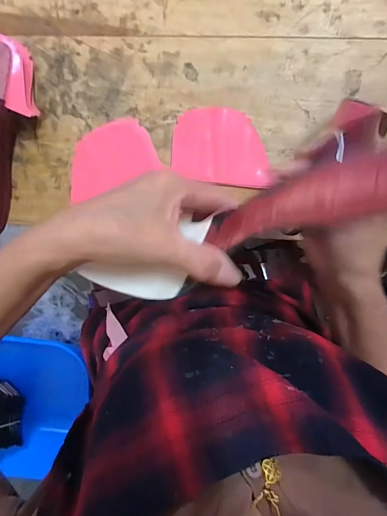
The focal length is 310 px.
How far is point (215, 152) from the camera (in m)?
0.368
